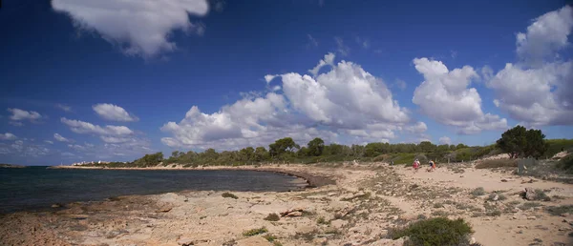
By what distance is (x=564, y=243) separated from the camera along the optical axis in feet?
23.0

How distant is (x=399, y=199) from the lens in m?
17.9

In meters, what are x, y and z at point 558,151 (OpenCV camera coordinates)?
(47.31, 4.91, 49.81)

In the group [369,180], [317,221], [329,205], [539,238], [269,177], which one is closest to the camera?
[539,238]

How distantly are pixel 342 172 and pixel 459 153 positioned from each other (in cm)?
3028

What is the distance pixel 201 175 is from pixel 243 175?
38.0ft

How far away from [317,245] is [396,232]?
300cm

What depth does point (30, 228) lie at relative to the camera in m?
14.4

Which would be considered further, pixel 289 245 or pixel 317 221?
pixel 317 221

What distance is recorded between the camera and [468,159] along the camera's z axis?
63250 millimetres

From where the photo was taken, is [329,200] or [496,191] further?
[329,200]

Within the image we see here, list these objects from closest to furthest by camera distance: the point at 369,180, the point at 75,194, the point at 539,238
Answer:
the point at 539,238 < the point at 75,194 < the point at 369,180

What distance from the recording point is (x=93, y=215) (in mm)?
17672

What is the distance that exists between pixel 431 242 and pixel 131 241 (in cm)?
1176

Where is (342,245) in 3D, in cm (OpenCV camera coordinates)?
(201, 441, 1029)

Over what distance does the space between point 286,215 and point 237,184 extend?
3195 cm

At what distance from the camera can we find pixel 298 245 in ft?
36.4

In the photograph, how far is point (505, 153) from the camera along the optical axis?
169 ft

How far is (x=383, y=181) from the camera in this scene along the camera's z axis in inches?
1235

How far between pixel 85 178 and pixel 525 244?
235 ft

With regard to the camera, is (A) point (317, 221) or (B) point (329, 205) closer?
(A) point (317, 221)

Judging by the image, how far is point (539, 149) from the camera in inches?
1661

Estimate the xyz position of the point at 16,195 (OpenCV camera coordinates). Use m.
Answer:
(-27.07, 7.33, 28.70)
